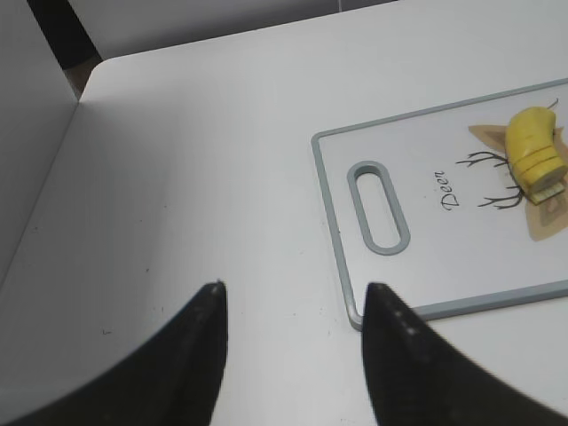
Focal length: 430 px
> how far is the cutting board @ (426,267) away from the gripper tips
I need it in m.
around 0.262 m
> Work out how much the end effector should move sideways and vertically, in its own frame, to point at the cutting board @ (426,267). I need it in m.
right 0.110 m, then down 0.104 m
